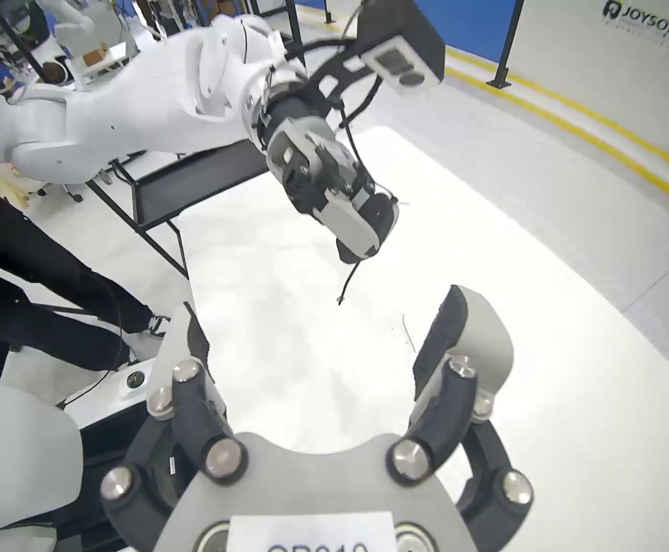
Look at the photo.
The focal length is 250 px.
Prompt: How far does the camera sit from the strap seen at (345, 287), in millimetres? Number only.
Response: 413

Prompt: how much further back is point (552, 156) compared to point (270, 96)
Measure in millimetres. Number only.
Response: 1002

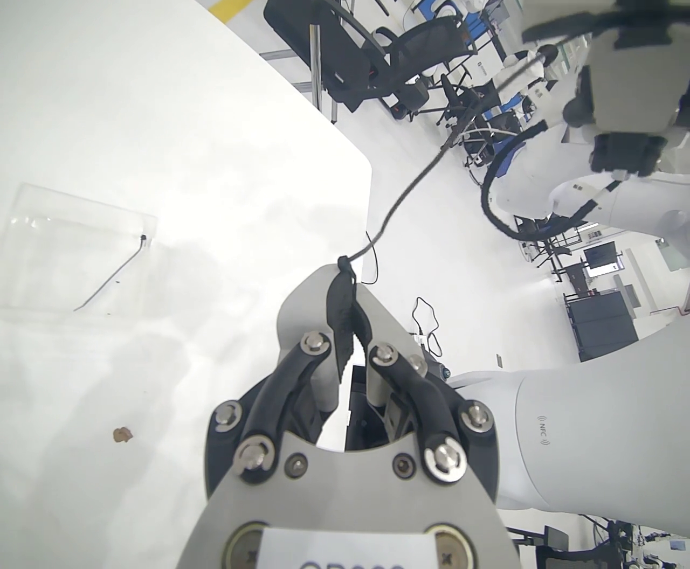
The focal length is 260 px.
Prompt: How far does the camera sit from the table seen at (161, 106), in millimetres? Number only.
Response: 286

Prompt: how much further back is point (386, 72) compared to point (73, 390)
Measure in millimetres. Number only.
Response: 847

